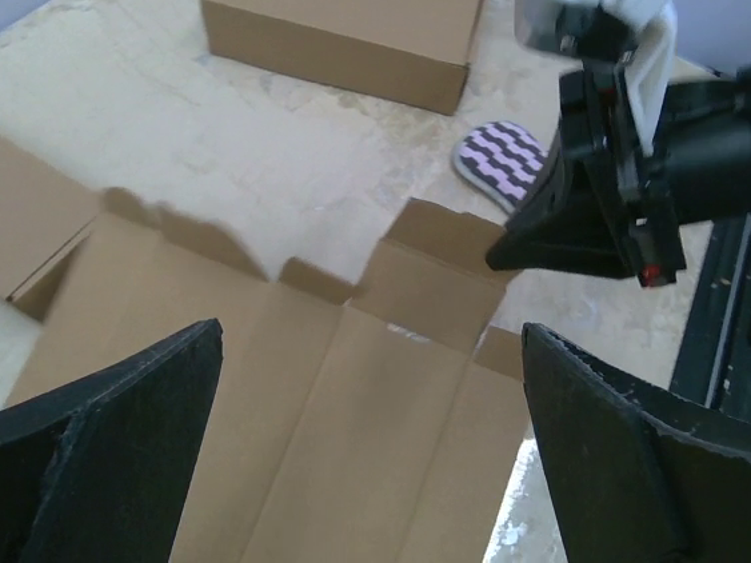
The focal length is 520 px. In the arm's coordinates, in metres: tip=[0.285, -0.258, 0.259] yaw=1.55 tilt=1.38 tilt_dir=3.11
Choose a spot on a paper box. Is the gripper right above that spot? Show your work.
Paper box: at (30, 215)
Spot straight below the gripper: (352, 455)
Error right in the image ≈ -0.232 m
Error up in the image ≈ 0.150 m
Image right, in the arm's axes = (cos(yaw), sin(yaw)) = (cos(1.55), sin(1.55)) = (0.021, 1.000)
Image up, in the arm's axes = (-sin(yaw), cos(yaw)) = (-1.000, 0.021)
Move = error right · image right + error up · image up = -0.232 · (0.021, 1.000) + 0.150 · (-1.000, 0.021) = (-0.155, -0.229) m
Target = tip + move = (0.285, -0.258) + (-0.155, -0.229) = (0.130, -0.487) m
Distance to move = √((-0.155)² + (-0.229)²) = 0.277 m
Lined up (within 0.02 m)? 0.277 ≥ 0.02, so no
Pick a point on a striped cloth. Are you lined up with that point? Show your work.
Striped cloth: at (500, 159)
Spot straight below the gripper: (352, 455)
Error right in the image ≈ 0.128 m
Error up in the image ≈ 0.264 m
Image right, in the arm's axes = (cos(yaw), sin(yaw)) = (cos(1.55), sin(1.55)) = (0.021, 1.000)
Image up, in the arm's axes = (-sin(yaw), cos(yaw)) = (-1.000, 0.021)
Move = error right · image right + error up · image up = 0.128 · (0.021, 1.000) + 0.264 · (-1.000, 0.021) = (-0.261, 0.134) m
Target = tip + move = (0.285, -0.258) + (-0.261, 0.134) = (0.024, -0.124) m
Distance to move = √((-0.261)² + 0.134²) = 0.293 m
Lined up (within 0.02 m)? 0.293 ≥ 0.02, so no
